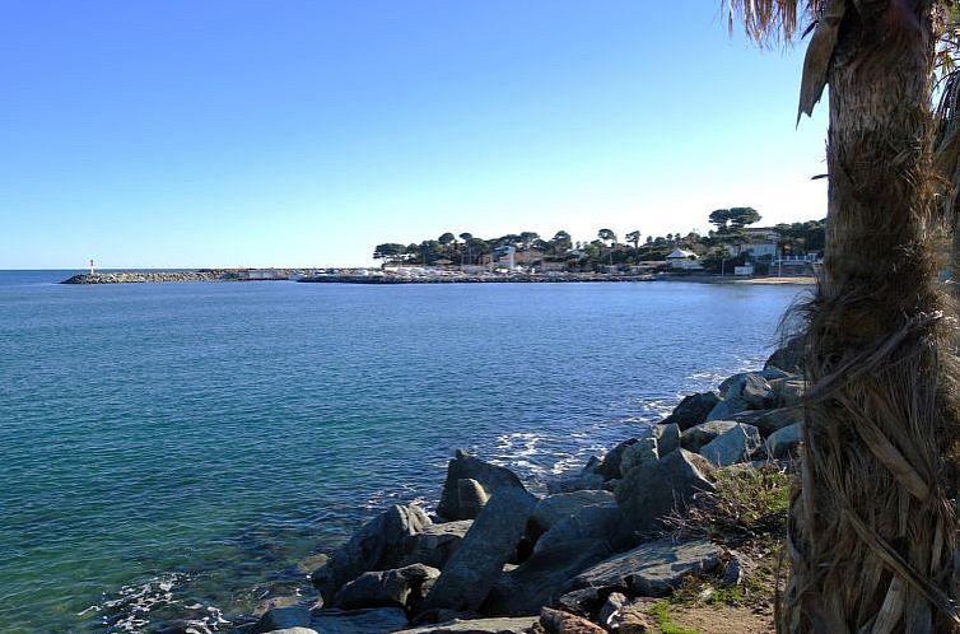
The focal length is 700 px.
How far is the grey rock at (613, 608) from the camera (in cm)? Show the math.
Opposite edges: (622, 593), (603, 627)
Physical size ≈ 30.4 cm
Apparent size = √((622 - 603)² + (627 - 593)²) = 39 px
Distance = focal length × physical size / apparent size = 700 × 30.4 / 39 = 545.6 cm
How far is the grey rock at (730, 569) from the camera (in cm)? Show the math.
Opposite edges: (732, 556), (732, 585)
Physical size ≈ 24.1 cm
Apparent size = 585 - 556 = 29 px
Distance = focal length × physical size / apparent size = 700 × 24.1 / 29 = 581.7 cm
